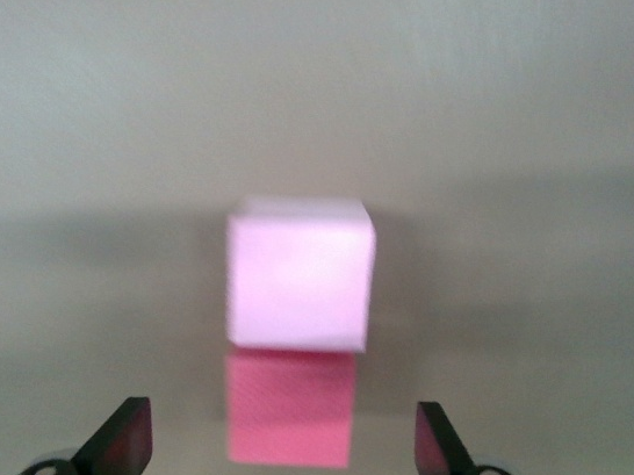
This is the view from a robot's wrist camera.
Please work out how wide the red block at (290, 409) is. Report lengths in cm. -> 6.1 centimetres
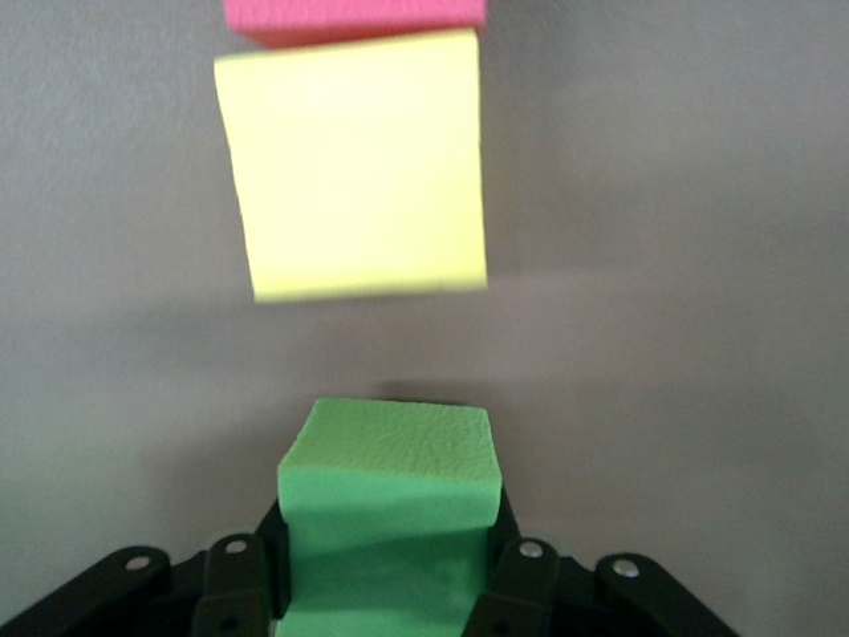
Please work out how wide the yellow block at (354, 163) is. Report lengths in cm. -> 6.7 centimetres
